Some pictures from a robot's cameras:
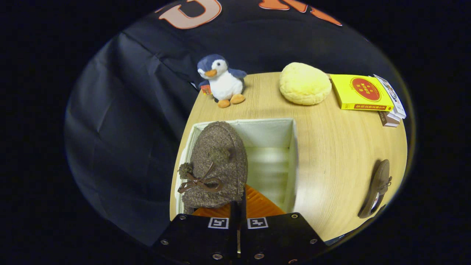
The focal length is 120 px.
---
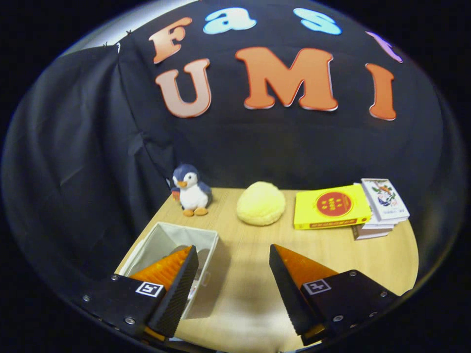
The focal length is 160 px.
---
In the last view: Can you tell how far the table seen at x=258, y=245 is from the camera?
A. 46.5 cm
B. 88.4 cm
A
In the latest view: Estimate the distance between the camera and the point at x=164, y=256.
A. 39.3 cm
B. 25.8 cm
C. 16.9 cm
A
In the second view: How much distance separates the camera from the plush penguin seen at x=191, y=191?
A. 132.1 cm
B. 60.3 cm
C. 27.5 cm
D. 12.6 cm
B
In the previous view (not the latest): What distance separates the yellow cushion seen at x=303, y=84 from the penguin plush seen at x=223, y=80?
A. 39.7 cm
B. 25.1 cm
B
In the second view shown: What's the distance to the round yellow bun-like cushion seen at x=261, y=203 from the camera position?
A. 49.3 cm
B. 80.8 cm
A
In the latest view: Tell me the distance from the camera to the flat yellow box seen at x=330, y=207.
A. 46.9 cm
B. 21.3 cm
A
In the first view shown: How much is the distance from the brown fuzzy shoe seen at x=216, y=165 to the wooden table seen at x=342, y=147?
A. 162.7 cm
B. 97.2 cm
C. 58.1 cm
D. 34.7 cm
D
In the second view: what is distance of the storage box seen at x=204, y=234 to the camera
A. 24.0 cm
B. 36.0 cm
B
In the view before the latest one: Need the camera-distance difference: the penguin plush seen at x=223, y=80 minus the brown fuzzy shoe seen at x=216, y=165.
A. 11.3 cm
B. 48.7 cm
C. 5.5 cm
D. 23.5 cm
D
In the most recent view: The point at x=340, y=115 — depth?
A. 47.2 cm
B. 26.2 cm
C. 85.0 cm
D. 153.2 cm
A
